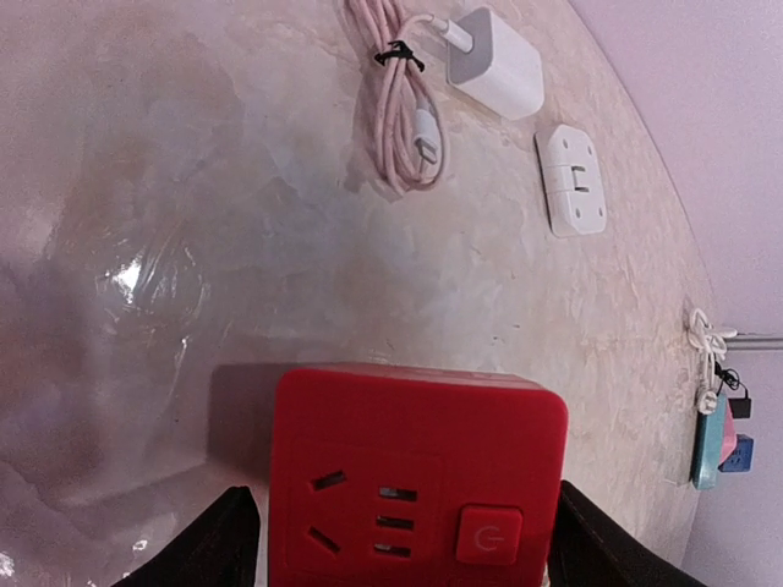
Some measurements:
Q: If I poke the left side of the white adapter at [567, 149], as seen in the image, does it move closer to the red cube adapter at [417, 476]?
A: No
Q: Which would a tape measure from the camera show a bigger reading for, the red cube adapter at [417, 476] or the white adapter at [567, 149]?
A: The white adapter
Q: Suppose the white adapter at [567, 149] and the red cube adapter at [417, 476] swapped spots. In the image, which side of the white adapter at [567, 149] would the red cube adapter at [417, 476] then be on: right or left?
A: Right
